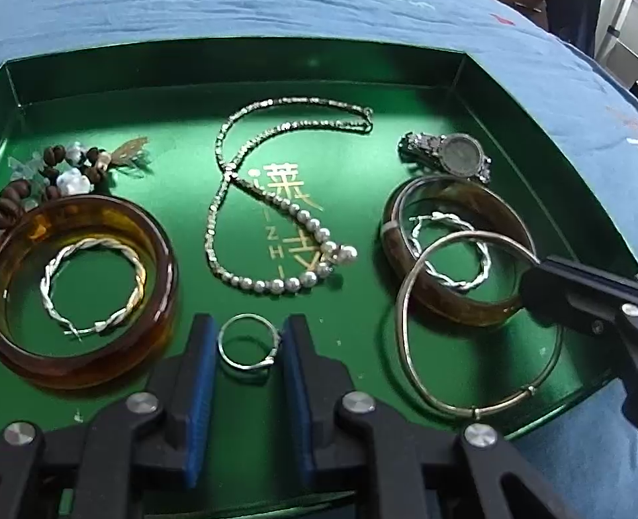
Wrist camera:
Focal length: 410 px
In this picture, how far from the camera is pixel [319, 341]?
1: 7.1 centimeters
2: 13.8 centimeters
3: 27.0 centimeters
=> 2
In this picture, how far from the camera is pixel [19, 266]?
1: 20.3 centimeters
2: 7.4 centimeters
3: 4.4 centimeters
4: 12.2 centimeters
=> 4
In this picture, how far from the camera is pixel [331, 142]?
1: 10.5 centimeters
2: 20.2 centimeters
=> 2
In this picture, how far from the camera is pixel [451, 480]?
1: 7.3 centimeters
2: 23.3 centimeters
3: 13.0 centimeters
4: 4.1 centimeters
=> 1
